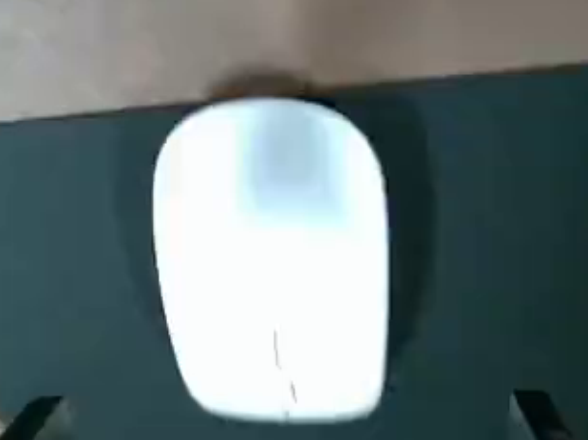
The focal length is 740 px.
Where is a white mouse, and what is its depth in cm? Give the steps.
Location: (269, 192)
Opposite edges: (156, 260), (387, 260)
Span in pixels = 387 - 156 = 231 px
Actual span ≈ 5.9 cm
Depth = focal length * actual span / span in pixels = 740 * 5.9 / 231 = 18.9 cm
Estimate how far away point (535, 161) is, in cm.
19.1
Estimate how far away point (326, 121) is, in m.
0.17
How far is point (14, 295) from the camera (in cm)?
22.0
